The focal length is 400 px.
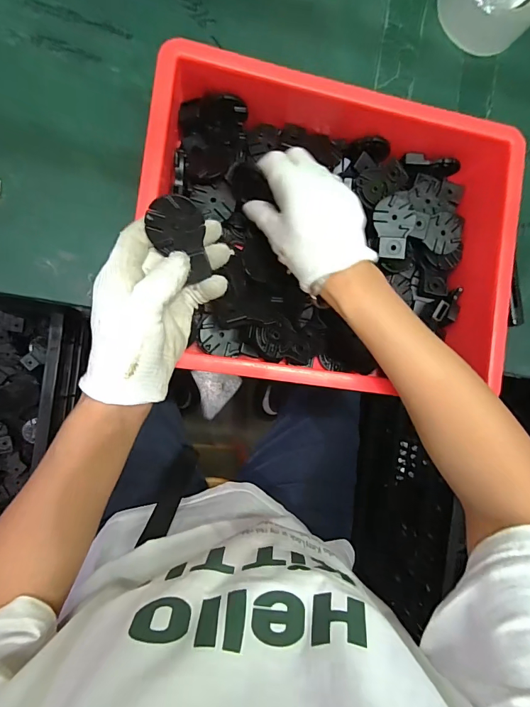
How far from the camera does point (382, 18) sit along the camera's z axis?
462 millimetres

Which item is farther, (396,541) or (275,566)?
(396,541)

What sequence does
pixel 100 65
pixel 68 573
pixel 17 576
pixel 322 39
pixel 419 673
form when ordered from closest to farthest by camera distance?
pixel 419 673 < pixel 17 576 < pixel 68 573 < pixel 100 65 < pixel 322 39

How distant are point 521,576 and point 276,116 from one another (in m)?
0.422

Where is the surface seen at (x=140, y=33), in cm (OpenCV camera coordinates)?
(-12.5, -32.1, 41.0)

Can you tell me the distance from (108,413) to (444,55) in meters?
0.535

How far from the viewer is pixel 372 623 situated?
0.251m

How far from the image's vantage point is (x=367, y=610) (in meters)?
0.260

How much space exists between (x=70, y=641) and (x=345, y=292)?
0.995ft

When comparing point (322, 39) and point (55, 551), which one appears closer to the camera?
point (55, 551)

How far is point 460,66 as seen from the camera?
1.568 feet

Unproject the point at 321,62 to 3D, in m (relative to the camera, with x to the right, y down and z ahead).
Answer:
(0.062, -0.319, 0.451)

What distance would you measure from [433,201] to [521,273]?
0.154 m

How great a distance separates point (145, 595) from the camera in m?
0.260

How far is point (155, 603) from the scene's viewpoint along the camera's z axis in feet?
0.821

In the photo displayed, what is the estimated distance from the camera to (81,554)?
0.322m

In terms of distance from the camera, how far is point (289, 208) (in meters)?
0.314

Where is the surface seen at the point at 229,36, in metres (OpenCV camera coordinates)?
(-0.038, -0.332, 0.430)

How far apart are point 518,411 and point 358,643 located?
104.1cm

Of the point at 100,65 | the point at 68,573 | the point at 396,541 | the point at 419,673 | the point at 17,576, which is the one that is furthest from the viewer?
the point at 396,541

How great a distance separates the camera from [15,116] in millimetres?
371

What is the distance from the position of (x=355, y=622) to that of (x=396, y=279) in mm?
321
